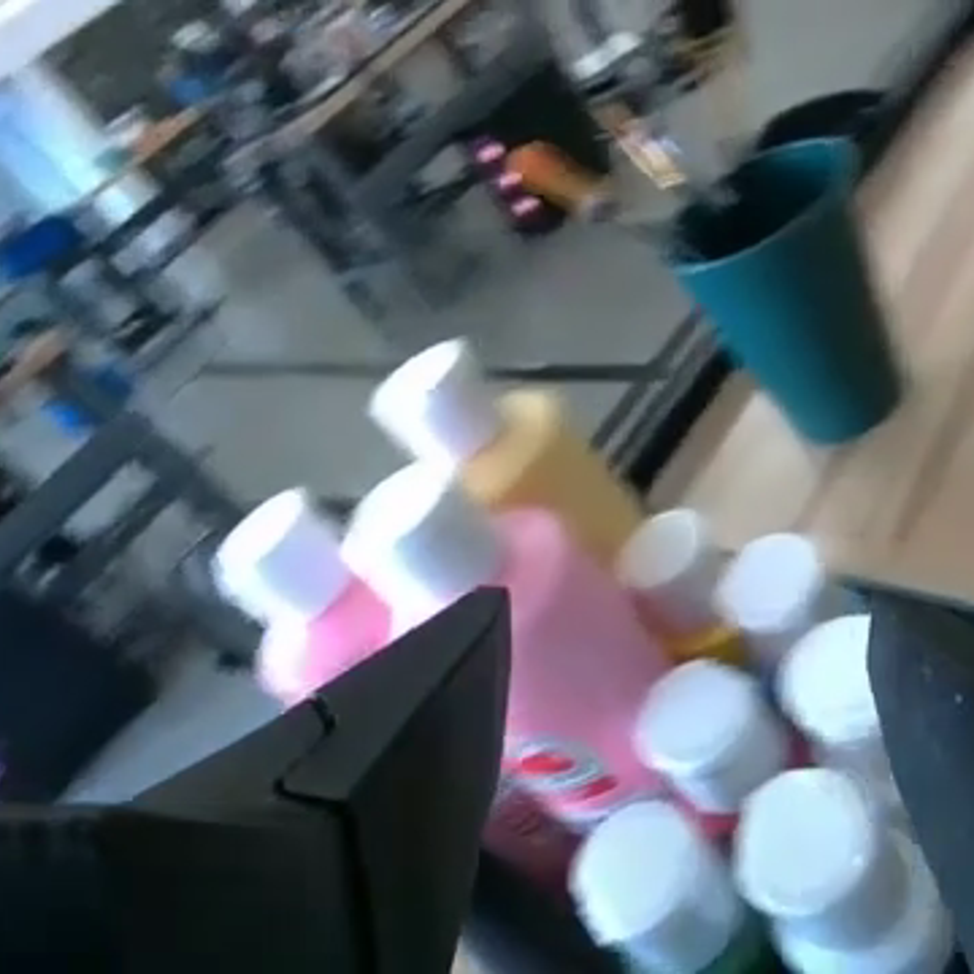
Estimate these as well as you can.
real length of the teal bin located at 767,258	12 cm
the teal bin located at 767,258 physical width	6 cm
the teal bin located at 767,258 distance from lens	32 cm
